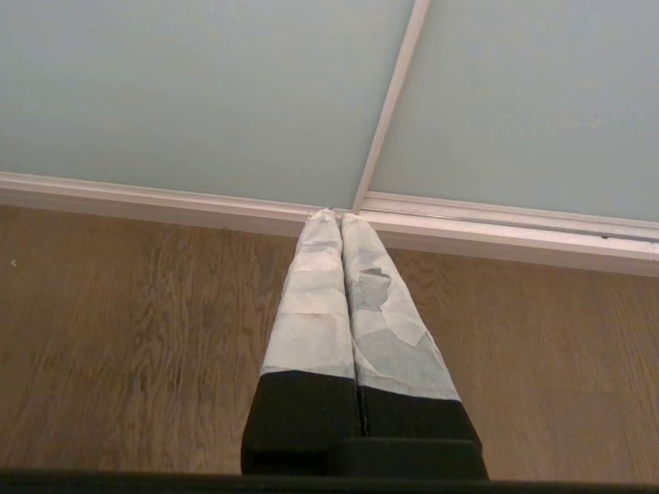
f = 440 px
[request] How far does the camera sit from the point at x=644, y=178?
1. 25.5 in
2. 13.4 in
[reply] 1
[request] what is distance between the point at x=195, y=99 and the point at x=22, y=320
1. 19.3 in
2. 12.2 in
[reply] 1
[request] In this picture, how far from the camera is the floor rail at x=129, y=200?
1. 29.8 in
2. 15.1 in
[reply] 1
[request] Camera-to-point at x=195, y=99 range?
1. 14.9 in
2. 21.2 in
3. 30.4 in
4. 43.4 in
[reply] 2
